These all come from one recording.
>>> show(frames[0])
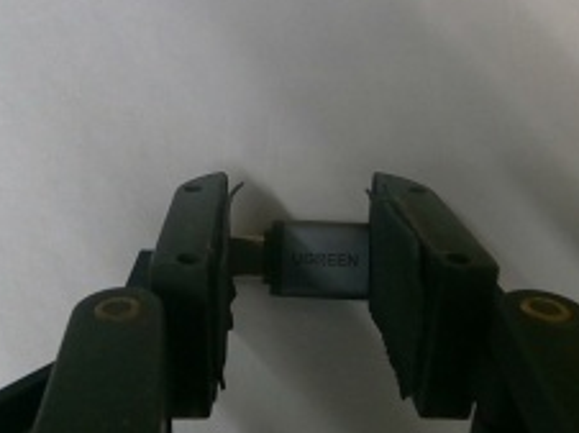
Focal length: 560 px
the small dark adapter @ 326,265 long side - 0.017 m
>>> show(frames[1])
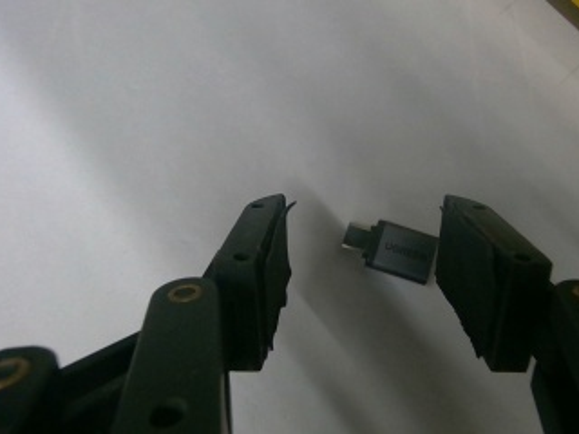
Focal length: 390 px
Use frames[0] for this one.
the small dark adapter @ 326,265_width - 0.012 m
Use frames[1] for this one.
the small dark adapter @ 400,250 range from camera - 0.114 m
